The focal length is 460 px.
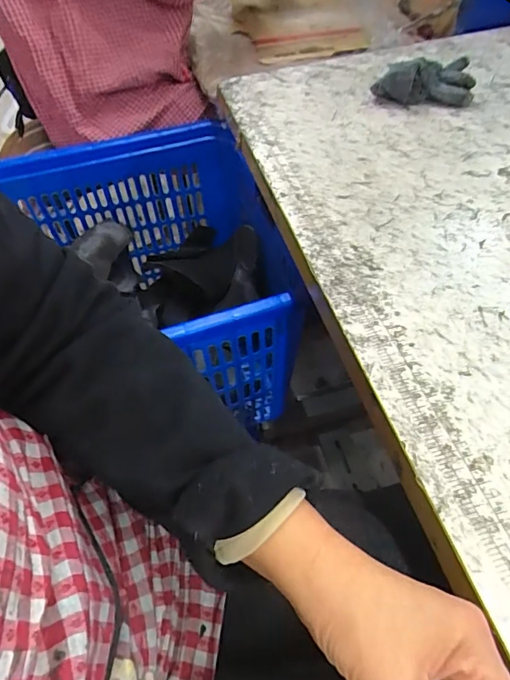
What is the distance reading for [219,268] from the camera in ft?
3.159

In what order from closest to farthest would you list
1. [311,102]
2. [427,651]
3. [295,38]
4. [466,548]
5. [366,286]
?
[427,651], [466,548], [366,286], [311,102], [295,38]

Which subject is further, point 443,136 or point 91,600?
point 443,136

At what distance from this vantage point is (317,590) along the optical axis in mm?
235

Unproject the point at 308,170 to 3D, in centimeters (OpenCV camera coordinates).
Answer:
(6.4, -20.3, 55.6)

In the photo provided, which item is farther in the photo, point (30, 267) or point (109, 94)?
point (109, 94)

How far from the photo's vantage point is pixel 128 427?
10.25 inches

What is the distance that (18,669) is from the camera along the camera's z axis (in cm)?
16.9

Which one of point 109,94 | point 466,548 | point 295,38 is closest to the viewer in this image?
point 466,548

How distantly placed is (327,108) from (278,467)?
1.878 feet

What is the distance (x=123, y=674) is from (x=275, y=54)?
3.362ft

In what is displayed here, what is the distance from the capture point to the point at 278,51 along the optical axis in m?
0.945

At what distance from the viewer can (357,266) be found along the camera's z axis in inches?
17.48

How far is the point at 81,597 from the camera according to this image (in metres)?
0.230

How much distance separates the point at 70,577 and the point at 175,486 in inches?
2.64

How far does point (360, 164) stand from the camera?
0.554 meters

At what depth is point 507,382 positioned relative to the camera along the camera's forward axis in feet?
1.164

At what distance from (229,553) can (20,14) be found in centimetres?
87.6

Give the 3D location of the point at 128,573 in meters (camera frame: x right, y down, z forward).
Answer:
(-0.085, 0.157, 0.311)

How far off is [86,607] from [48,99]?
85.0 centimetres

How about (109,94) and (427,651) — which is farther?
(109,94)

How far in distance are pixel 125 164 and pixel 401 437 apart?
79.3cm

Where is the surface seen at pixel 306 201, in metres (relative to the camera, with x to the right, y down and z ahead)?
(0.057, -0.153, 0.513)
